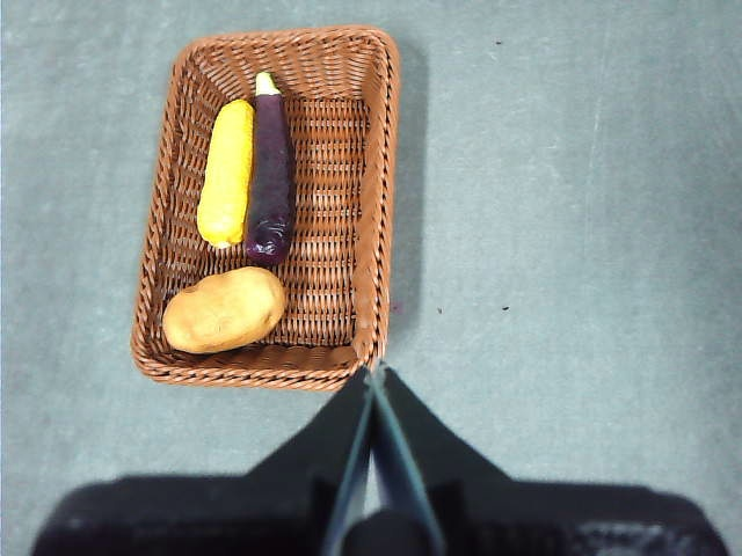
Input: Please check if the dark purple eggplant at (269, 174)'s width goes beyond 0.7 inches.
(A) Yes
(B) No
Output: (A) Yes
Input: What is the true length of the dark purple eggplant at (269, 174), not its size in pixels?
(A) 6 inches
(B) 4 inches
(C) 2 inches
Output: (A) 6 inches
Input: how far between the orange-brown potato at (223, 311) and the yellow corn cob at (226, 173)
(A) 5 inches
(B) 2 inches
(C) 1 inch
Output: (A) 5 inches
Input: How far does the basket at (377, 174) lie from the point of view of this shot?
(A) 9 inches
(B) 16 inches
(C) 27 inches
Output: (B) 16 inches
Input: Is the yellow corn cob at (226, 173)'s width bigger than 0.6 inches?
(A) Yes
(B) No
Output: (A) Yes
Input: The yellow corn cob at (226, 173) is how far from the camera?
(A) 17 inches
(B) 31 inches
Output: (A) 17 inches
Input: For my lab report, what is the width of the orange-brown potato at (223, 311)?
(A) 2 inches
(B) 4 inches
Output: (A) 2 inches
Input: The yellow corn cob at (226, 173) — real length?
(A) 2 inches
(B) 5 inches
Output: (B) 5 inches
